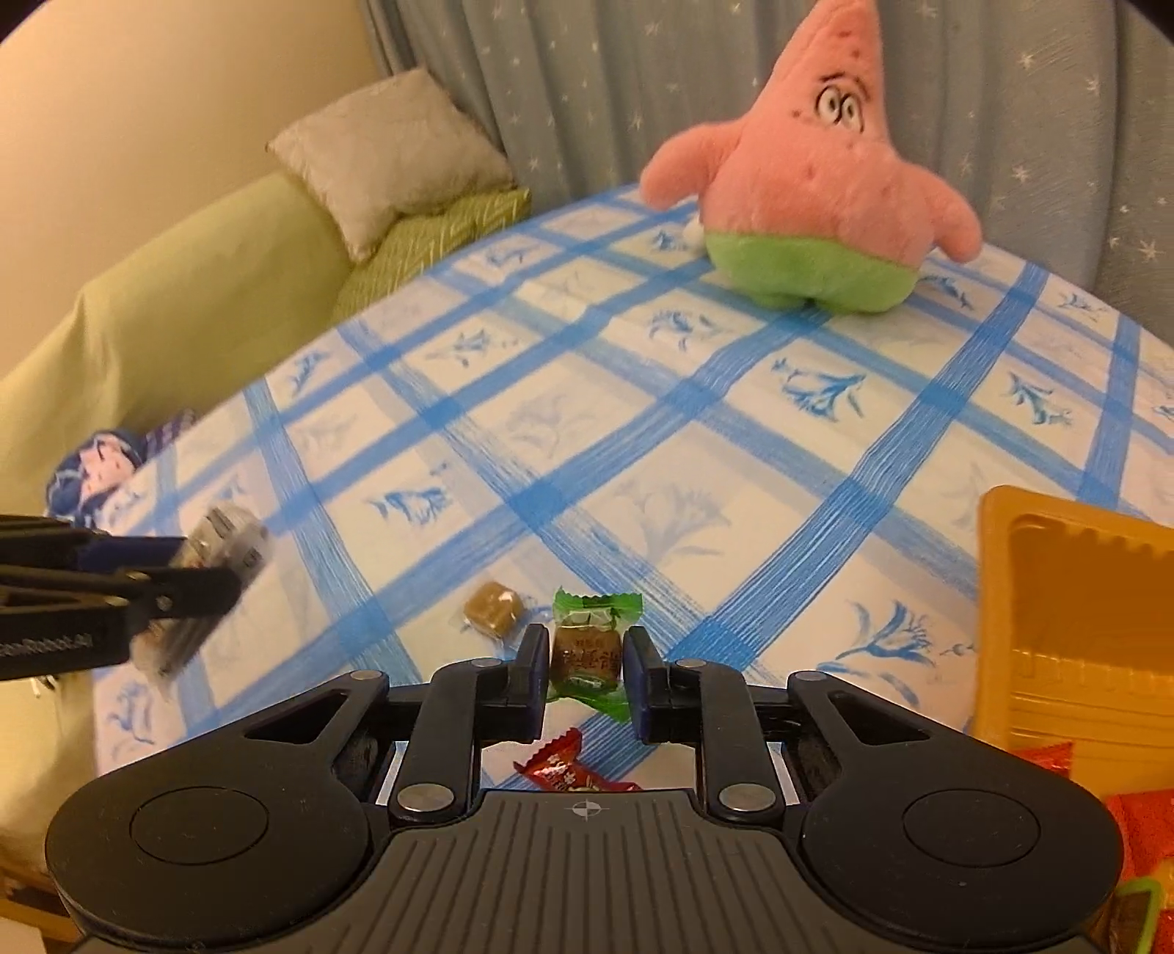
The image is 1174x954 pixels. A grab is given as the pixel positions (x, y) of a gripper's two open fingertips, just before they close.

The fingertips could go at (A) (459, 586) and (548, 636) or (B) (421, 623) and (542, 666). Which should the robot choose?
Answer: A

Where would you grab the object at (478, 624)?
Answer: [[462, 594], [536, 637]]

